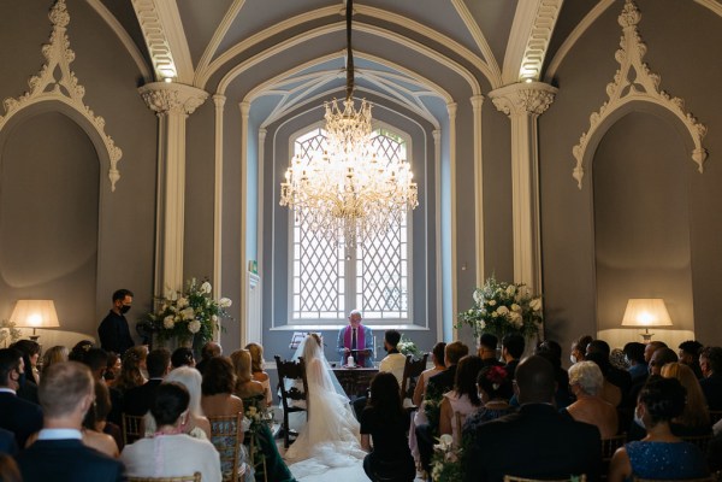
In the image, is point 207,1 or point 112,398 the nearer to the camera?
point 112,398

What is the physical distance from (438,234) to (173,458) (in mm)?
10699

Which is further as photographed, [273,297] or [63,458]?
[273,297]

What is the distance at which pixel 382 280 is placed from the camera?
46.5 feet

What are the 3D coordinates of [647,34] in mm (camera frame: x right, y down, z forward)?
(3313, -2382, 9031)

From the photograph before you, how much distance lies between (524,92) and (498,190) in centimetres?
132

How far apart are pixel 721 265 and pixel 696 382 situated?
13.8 feet

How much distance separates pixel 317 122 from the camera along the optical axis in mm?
14289

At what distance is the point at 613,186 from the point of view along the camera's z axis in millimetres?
10000

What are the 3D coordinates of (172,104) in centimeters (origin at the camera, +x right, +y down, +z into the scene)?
(-244, -177, 1014)

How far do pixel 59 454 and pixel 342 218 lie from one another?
799cm

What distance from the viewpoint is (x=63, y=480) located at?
2.54 meters

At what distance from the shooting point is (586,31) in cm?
980

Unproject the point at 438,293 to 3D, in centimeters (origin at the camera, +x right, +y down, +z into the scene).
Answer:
(135, 91, 1363)

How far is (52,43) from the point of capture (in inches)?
347

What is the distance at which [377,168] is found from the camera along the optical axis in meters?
10.2

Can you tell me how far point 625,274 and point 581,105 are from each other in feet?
7.19

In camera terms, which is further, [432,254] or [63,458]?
[432,254]

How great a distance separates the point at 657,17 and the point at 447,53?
9.55ft

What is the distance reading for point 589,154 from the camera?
32.0ft

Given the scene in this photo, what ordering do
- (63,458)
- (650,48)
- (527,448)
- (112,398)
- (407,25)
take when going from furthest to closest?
1. (407,25)
2. (650,48)
3. (112,398)
4. (527,448)
5. (63,458)

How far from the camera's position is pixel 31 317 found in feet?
28.6

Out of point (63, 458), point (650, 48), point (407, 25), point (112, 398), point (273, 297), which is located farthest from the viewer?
point (273, 297)
